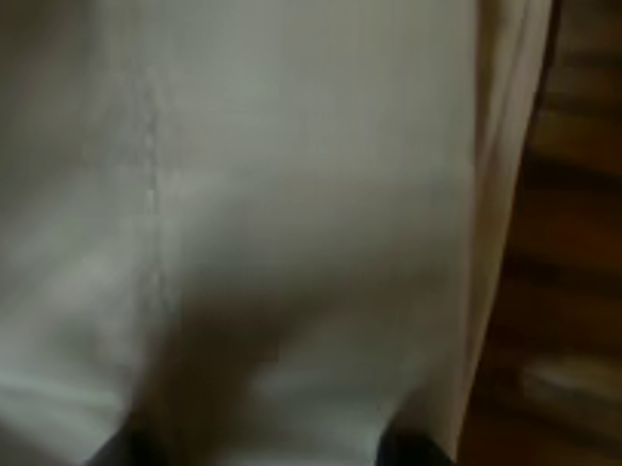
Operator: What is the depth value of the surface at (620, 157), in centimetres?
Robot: 8.5cm.
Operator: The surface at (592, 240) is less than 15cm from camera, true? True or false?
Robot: True.
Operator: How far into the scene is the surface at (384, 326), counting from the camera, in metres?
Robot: 0.096m.
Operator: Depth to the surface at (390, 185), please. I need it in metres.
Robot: 0.090m.
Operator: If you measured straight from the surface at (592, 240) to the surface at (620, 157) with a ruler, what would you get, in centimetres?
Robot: 0.8cm.
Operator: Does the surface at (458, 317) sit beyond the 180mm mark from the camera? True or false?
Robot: False.
